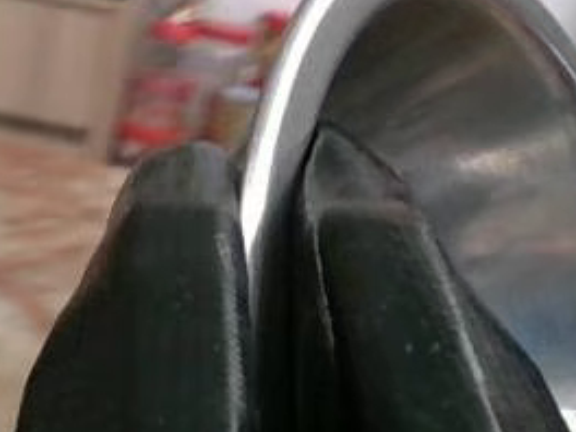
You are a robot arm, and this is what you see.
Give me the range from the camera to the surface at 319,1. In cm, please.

The depth is 10.1 cm.

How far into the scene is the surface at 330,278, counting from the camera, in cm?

Depth: 7.2 cm.

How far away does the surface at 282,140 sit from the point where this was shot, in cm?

Its depth is about 9.0 cm.

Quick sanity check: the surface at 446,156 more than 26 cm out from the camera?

No.

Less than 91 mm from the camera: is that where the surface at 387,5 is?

No.

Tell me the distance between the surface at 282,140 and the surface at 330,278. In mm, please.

Around 22 mm, point to point.

